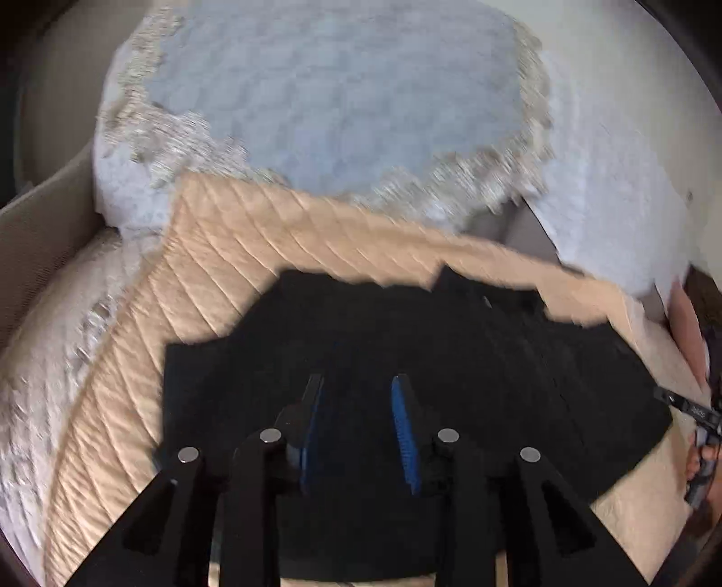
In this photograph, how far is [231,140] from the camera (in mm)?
284

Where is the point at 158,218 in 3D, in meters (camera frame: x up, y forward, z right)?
(0.127, 0.304, -0.279)

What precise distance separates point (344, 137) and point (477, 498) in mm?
362

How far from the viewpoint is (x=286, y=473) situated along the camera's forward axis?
6.8 cm

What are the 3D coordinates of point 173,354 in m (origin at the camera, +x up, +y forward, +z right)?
(-0.032, 0.162, -0.128)

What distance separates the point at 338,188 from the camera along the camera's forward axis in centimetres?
33.1

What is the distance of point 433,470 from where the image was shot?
68 mm

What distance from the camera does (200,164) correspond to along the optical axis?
0.943 ft

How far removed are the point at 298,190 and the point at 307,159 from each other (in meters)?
0.050

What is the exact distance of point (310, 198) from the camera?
1.006ft

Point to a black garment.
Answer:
[451, 370]

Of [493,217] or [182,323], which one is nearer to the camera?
[182,323]

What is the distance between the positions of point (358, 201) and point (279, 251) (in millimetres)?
127

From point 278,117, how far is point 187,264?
214mm

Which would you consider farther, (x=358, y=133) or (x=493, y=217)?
(x=493, y=217)

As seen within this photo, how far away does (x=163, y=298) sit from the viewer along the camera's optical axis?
0.647 ft

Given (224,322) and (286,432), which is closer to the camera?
(286,432)

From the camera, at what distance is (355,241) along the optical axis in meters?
0.341
